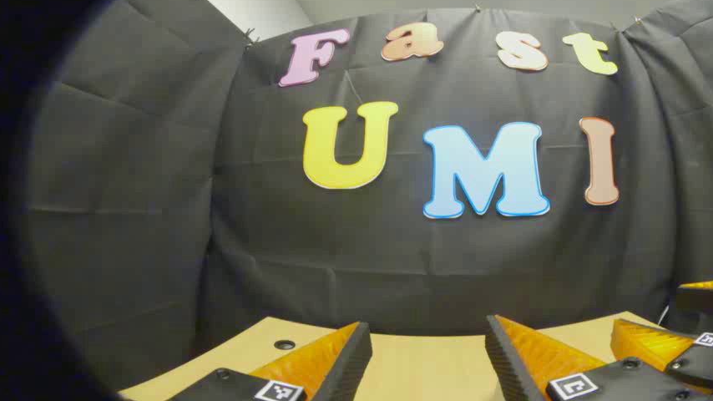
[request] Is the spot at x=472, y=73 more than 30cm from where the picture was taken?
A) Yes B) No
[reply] A
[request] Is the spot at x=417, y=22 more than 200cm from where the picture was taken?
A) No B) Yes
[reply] A
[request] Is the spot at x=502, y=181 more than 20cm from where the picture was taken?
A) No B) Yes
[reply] B
